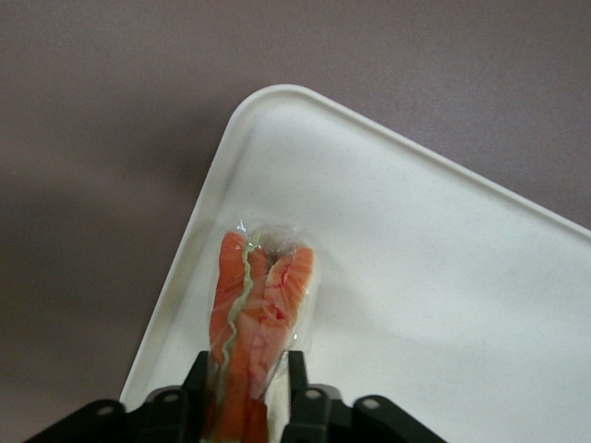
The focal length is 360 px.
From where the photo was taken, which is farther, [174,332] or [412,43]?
[174,332]

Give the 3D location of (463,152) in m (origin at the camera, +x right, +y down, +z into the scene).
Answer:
(0.093, -0.041, 0.201)

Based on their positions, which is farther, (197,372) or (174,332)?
(174,332)

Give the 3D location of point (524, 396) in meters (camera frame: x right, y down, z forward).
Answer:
(0.148, 0.111, 0.233)

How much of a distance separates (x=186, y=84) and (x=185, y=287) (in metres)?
0.124

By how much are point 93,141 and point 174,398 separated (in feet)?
0.559

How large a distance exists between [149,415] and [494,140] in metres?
0.207

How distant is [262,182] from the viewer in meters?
0.212

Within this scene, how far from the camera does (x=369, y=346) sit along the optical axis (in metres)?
0.232

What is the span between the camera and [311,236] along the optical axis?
21.7cm

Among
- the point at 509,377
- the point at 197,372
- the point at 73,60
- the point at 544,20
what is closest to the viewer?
the point at 197,372

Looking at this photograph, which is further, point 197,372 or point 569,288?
point 569,288

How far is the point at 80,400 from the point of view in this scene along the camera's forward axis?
0.262 m

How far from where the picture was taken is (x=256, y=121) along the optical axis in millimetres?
204

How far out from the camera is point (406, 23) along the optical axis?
0.615 ft

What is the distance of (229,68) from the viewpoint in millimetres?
200

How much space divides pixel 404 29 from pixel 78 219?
0.225m

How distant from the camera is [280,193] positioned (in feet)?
0.698

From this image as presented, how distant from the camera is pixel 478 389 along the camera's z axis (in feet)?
0.767

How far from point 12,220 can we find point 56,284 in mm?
50

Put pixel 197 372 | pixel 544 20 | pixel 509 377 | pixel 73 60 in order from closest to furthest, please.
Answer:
1. pixel 197 372
2. pixel 544 20
3. pixel 73 60
4. pixel 509 377

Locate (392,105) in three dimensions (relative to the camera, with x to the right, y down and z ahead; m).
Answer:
(0.052, -0.067, 0.198)

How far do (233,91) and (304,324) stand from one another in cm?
14.8
